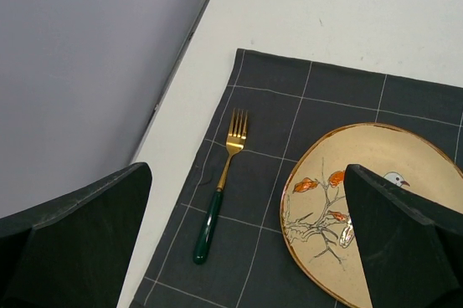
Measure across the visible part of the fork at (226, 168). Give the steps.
Physical size ~ 19.3 cm
Edges: (200, 264), (243, 111)
Size in pixels = sqrt((243 - 200)**2 + (264 - 111)**2) = 159 px
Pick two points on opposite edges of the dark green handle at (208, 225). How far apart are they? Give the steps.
Physical size ~ 8.7 cm
Edges: (197, 264), (219, 189)
Size in pixels = sqrt((219 - 197)**2 + (264 - 189)**2) = 78 px
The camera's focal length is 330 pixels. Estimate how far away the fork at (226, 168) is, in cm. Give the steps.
Distance from the camera = focal length * physical size / size in pixels = 330 * 19.3 / 159 = 40.1 cm
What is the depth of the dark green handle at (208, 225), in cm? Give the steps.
Distance from the camera = focal length * physical size / size in pixels = 330 * 8.7 / 78 = 36.8 cm
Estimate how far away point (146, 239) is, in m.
0.390
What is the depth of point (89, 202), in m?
0.097
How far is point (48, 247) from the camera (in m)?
0.078
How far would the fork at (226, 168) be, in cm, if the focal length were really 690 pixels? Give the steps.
Distance from the camera = focal length * physical size / size in pixels = 690 * 19.3 / 159 = 83.8 cm
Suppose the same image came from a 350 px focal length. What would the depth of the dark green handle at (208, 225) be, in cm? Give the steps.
Distance from the camera = focal length * physical size / size in pixels = 350 * 8.7 / 78 = 39.0 cm
